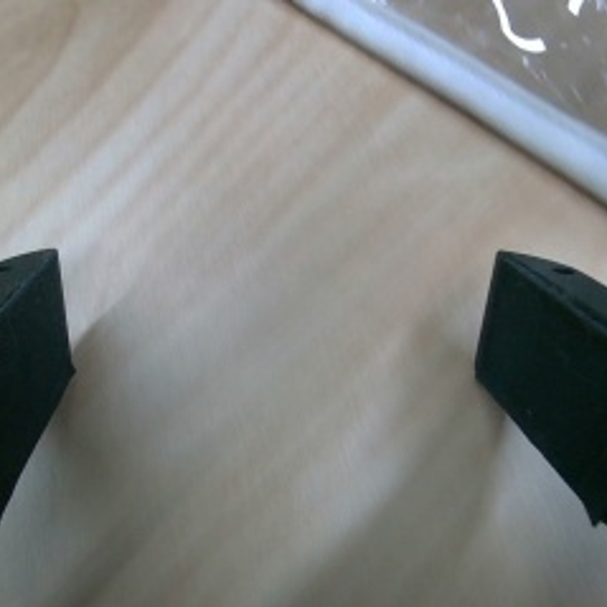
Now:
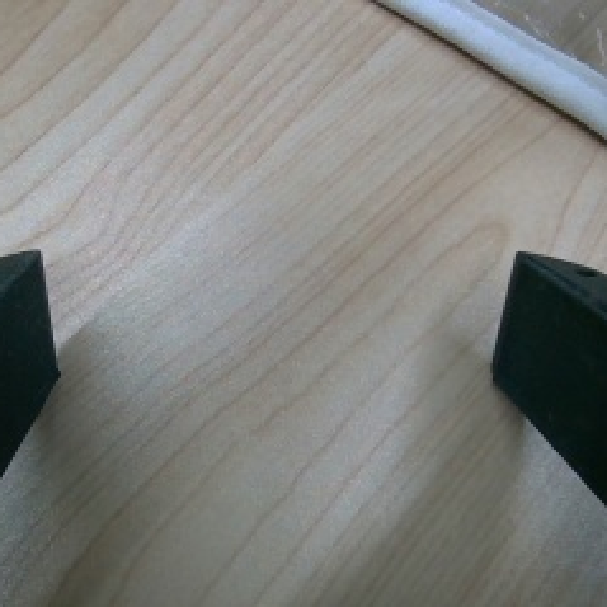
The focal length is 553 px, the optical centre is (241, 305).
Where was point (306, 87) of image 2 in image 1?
[308, 159]
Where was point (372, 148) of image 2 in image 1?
[378, 228]
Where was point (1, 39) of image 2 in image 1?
out of view
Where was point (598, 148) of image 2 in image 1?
out of view
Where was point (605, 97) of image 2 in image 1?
out of view
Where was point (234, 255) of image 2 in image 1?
[231, 351]
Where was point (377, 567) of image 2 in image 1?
out of view
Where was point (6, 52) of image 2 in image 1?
out of view
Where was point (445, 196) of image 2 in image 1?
[456, 283]
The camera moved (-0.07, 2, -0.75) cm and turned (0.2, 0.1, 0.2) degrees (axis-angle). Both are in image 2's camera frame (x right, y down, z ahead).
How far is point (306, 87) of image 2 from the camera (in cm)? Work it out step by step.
Match in image 1: (308, 159)
Lens distortion: small
Without the rotation = (308, 159) rotated by (-0.2, -0.1, -0.2) degrees = (306, 161)
Parallax in y = 161 - 87 = 74 px
Pixels from centre = 161 - 305 = -144 px
Depth = (focal length * move down - pixels from centre * move ahead) / parallax = (553 * 2 - (-144) * (-0.75)) / 74 = (1106 - 108) / 74 = 998 / 74 = 13.5 cm
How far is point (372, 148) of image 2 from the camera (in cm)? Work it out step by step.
Match in image 1: (378, 228)
Lens distortion: small
Without the rotation = (378, 228) rotated by (-0.2, -0.1, -0.2) degrees = (377, 230)
Parallax in y = 230 - 148 = 82 px
Pixels from centre = 230 - 305 = -75 px
Depth = (focal length * move down - pixels from centre * move ahead) / parallax = (553 * 2 - (-75) * (-0.75)) / 82 = (1106 - 56.25) / 82 = 1049.75 / 82 = 12.8 cm
